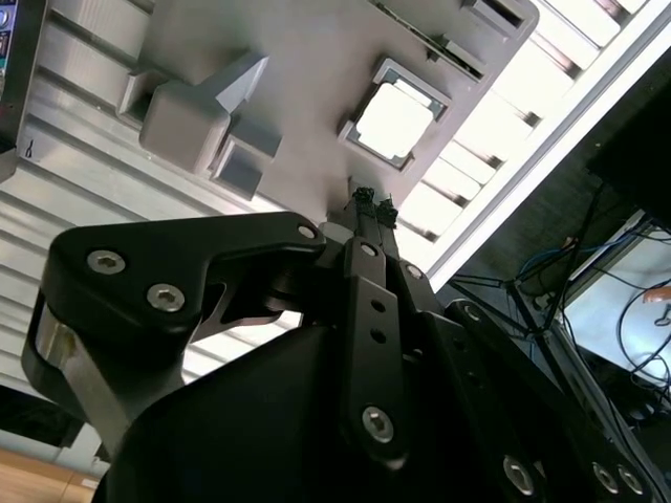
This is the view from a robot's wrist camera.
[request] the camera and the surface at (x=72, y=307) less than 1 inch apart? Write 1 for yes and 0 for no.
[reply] 0
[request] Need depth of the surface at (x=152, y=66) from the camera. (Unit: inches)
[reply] Depth: 11.2 inches.
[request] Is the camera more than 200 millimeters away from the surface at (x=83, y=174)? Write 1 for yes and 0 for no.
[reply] 1
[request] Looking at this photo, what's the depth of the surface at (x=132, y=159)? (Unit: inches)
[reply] That's 12.9 inches.
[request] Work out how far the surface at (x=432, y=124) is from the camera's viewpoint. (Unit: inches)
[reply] 11.8 inches.
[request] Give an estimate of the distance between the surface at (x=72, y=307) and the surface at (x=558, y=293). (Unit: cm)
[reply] Around 122.9 centimeters, point to point.
